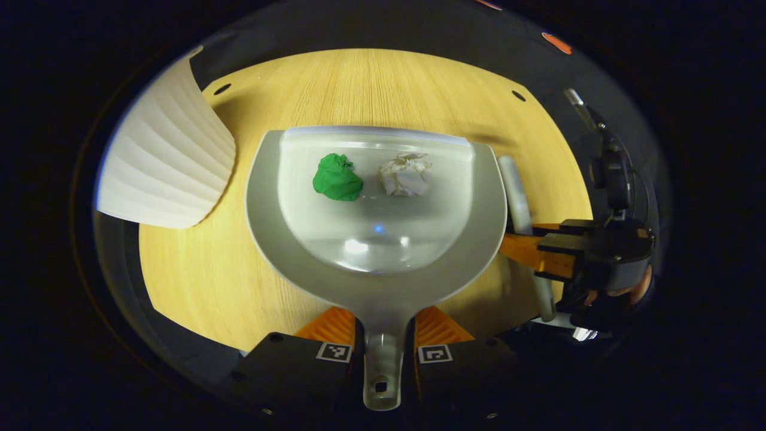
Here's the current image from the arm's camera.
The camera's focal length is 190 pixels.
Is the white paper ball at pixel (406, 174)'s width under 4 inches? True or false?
true
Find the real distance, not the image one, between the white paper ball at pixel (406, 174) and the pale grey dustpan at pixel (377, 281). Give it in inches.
That's roughly 4.2 inches.
